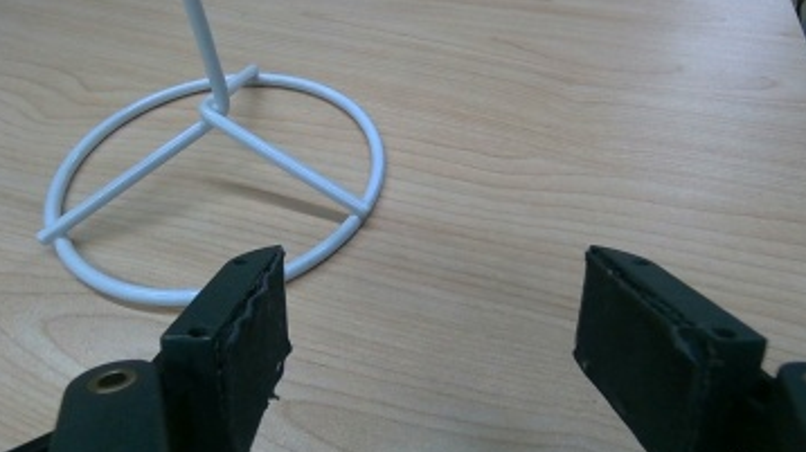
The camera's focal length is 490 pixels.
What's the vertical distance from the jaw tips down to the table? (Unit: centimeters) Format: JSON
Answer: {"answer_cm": 4.6}
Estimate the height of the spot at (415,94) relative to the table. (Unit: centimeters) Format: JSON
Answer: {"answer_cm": 0.0}
